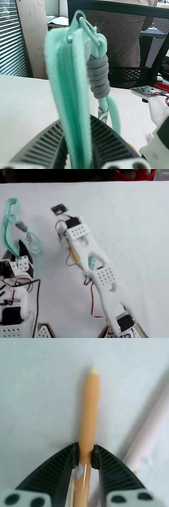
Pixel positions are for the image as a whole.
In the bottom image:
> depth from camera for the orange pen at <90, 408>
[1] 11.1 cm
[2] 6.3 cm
[1] 11.1 cm
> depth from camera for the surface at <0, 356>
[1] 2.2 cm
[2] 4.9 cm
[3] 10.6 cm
[3] 10.6 cm
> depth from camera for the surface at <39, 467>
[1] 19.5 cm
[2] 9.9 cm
[2] 9.9 cm
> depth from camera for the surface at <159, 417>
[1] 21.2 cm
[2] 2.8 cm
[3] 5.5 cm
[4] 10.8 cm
[4] 10.8 cm
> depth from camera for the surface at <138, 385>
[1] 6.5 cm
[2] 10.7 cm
[2] 10.7 cm
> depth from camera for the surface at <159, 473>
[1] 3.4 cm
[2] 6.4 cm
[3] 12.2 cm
[3] 12.2 cm
